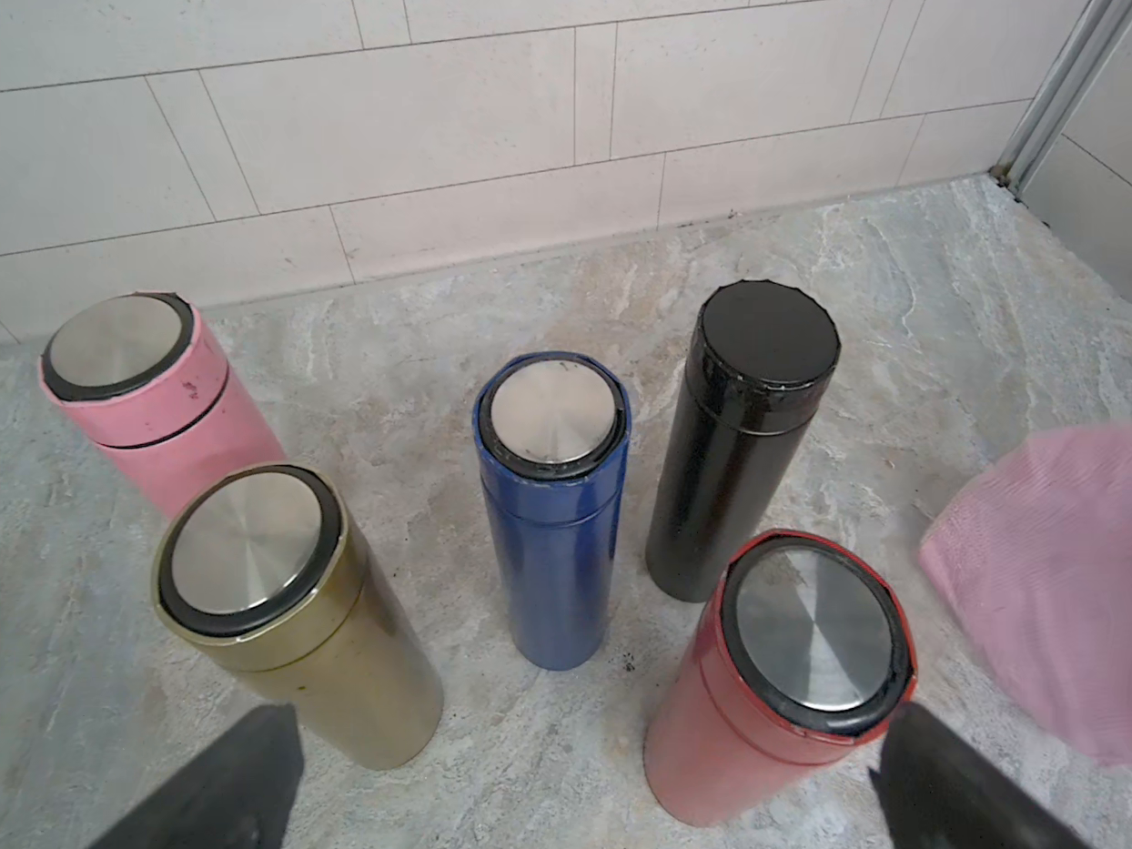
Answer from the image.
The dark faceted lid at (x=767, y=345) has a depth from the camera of 26.6 cm.
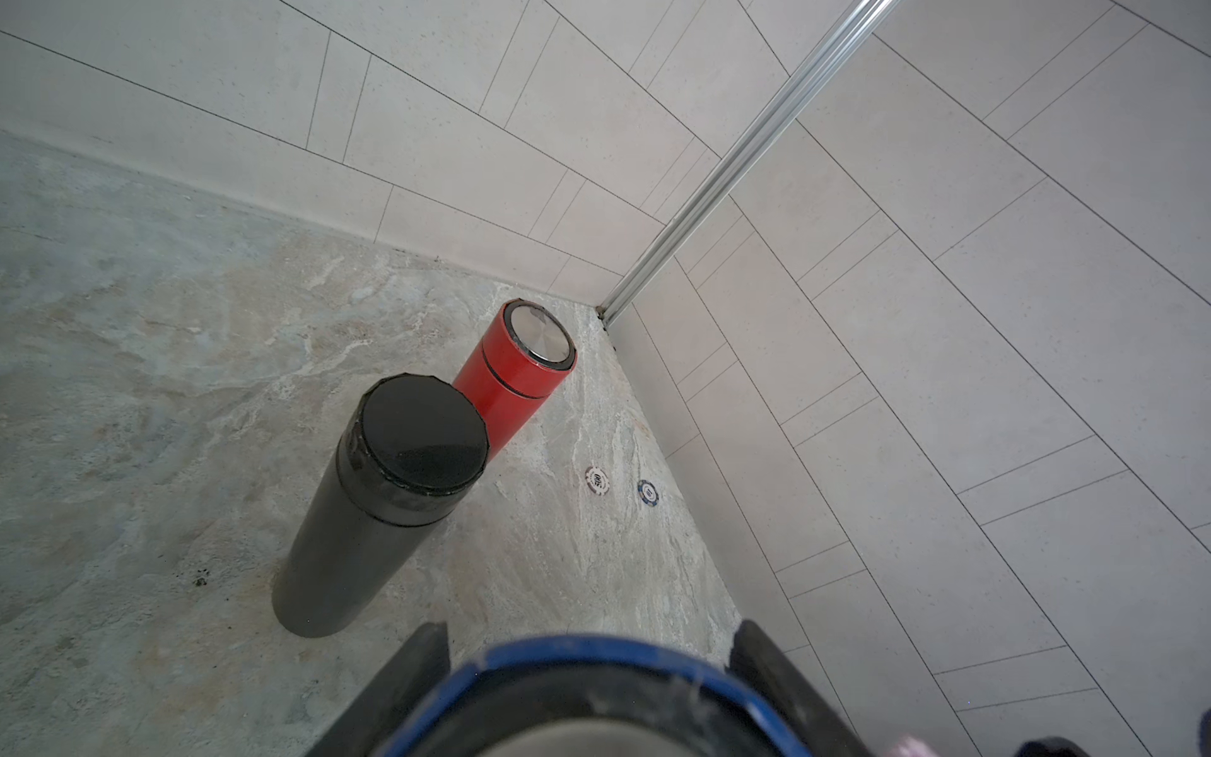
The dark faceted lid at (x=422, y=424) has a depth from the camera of 19.7 cm.
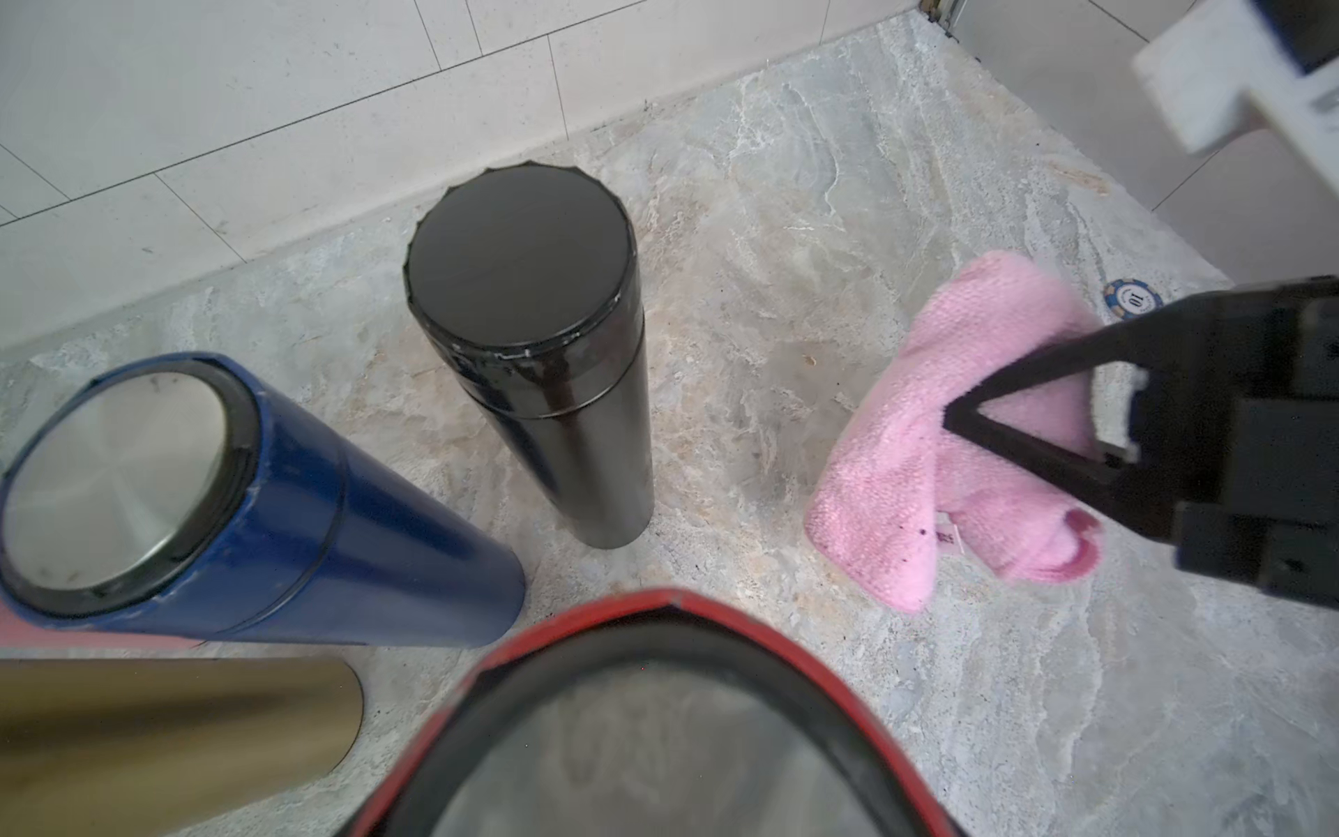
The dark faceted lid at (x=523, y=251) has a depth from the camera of 12.5 cm.
